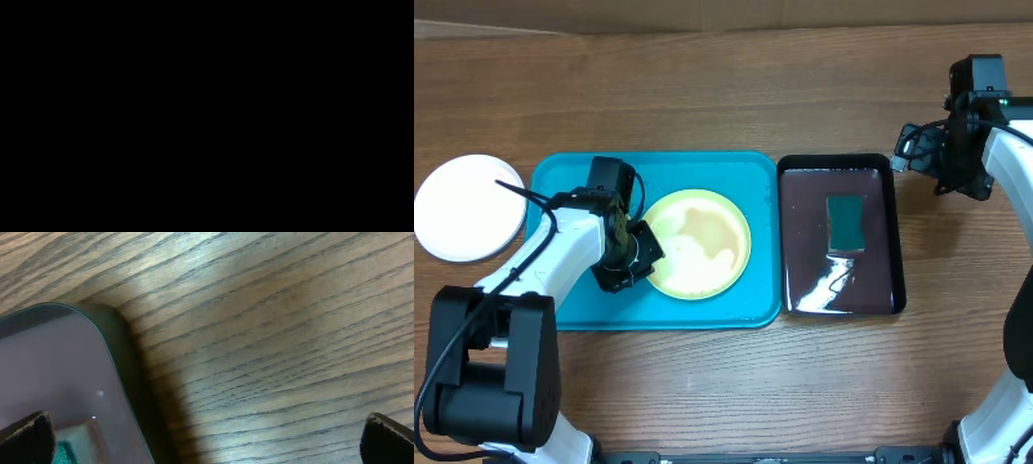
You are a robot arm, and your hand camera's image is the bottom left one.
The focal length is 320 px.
[request] How much do the fingers need to go left or right to get in line with the black tray at <13, 372>? (Unit: centimeters)
[reply] left: 11.5cm
[request] if the hand moves 17cm straight ahead, does it still fall short of the black tray at <13, 372>
True or false?
[reply] false
